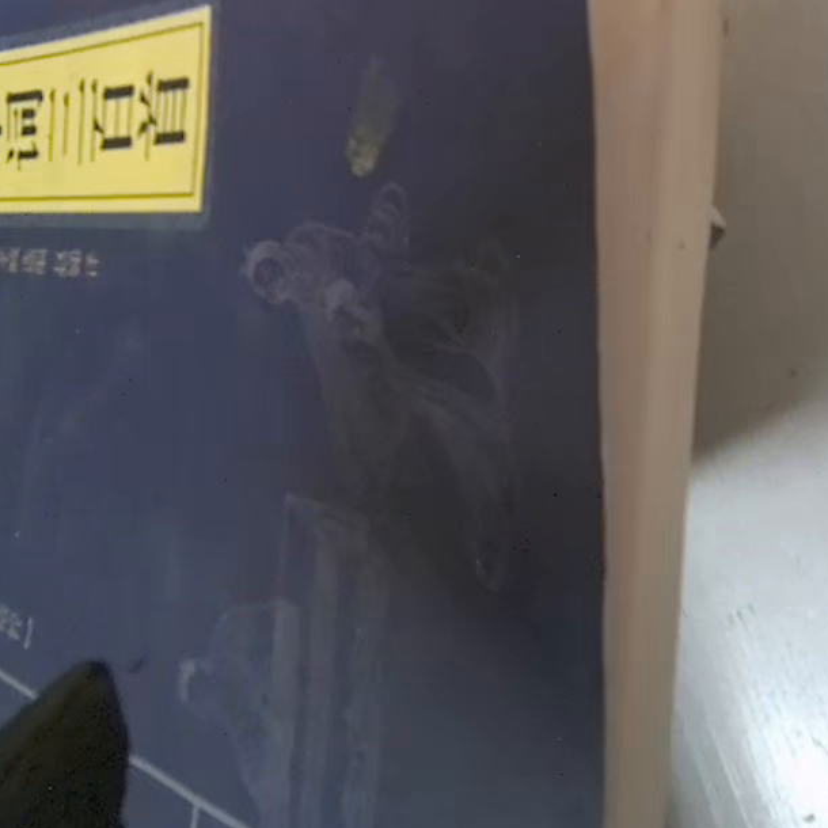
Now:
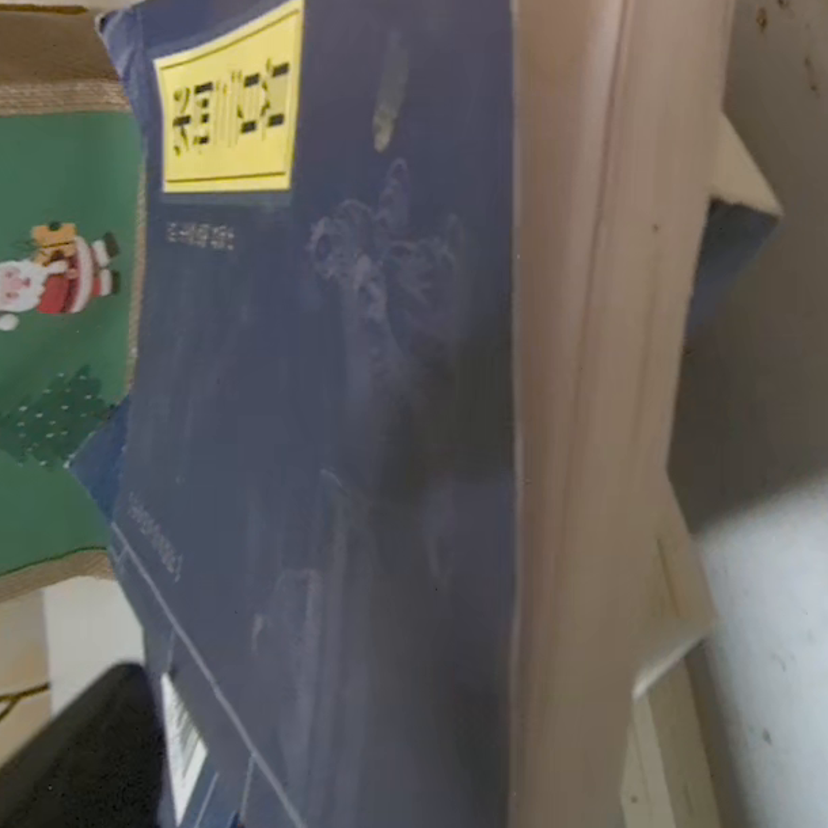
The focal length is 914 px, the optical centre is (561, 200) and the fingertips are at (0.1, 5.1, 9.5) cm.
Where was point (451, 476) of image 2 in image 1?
[495, 483]
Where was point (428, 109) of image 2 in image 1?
[438, 137]
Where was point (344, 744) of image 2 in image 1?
[348, 764]
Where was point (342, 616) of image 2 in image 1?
[336, 640]
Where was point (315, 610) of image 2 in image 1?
[288, 640]
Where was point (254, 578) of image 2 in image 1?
[178, 622]
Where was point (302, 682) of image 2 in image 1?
[272, 715]
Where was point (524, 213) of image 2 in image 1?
[605, 239]
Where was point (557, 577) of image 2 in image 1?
[628, 552]
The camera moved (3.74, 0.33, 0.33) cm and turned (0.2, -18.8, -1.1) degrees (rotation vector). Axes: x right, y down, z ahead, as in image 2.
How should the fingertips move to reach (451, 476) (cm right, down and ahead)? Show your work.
Match in image 1: (495, 483)
Lens distortion: small
With the camera's turn undone = (495, 483) rotated by (-0.2, 18.8, 1.1) degrees = (795, 497)
Shift in x = 795 - 451 = 344 px
Pixels from centre = 795 - 561 = 234 px
Depth = (focal length * move right - pixels from centre * move ahead) / shift = (914 * 3.74 - 234 * 0.33) / 344 = (3418.36 - 77.22) / 344 = 3341.14 / 344 = 9.7 cm
Right of the camera: about -1.2 cm
Down from the camera: about 2.7 cm
From the fingertips = (right, down, depth) - fingertips = (-1.2, 2.7, 9.7) - (0.1, 5.1, 9.5) = (-1.3, -2.4, 0.2) cm
Would closing now pinch that exact spot? no
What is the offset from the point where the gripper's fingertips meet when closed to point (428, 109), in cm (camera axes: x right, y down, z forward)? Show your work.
Match in image 1: (438, 137)
Lens distortion: small
With the camera's turn undone = (438, 137) rotated by (-0.2, 18.8, 1.1) degrees = (742, 140)
Shift in x = 742 - 428 = 314 px
Pixels from centre = 742 - 561 = 181 px
Depth = (focal length * move right - pixels from centre * move ahead) / shift = (914 * 3.74 - 181 * 0.33) / 314 = (3418.36 - 59.73) / 314 = 3358.63 / 314 = 10.7 cm
Right of the camera = (x - centre x) * depth / focal length = (428 - 561) * 10.7 / 914 = -1.6 cm
Down from the camera = (y - centre y) * depth / focal length = (109 - 200) * 10.7 / 914 = -1.1 cm
From the fingertips = (right, down, depth) - fingertips = (-1.6, -1.1, 10.7) - (0.1, 5.1, 9.5) = (-1.7, -6.2, 1.2) cm
Would closing now pinch that exact spot? no
